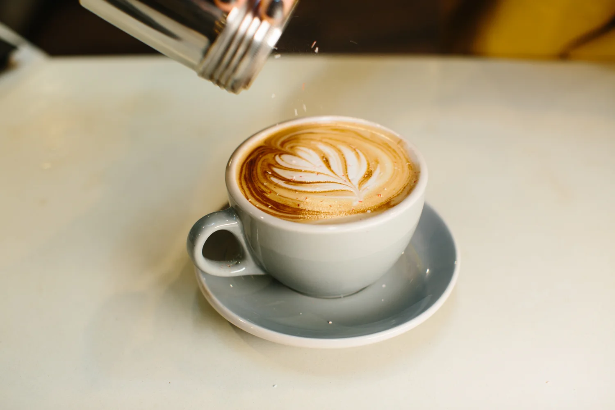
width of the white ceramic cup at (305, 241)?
approximately 88 millimeters
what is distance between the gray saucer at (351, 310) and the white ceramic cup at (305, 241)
approximately 54 millimeters
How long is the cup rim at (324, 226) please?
approximately 99 millimeters
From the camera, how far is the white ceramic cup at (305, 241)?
approximately 322 millimeters
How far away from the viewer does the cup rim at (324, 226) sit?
approximately 320 millimeters
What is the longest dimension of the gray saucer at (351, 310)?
approximately 124 millimeters
